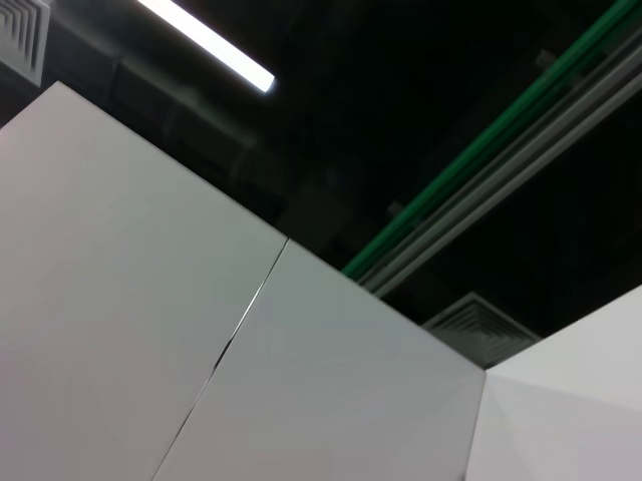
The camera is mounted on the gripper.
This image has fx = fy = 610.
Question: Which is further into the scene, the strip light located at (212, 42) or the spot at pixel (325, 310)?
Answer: the strip light located at (212, 42)

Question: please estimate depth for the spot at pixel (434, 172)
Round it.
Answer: 2.7 m

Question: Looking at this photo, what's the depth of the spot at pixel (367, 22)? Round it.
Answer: 2.4 m

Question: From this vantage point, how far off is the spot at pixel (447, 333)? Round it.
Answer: 3.4 m

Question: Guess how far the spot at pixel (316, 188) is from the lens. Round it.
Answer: 3.0 m

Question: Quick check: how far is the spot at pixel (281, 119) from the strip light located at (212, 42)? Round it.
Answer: 0.4 m

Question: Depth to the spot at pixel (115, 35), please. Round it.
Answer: 2.8 m

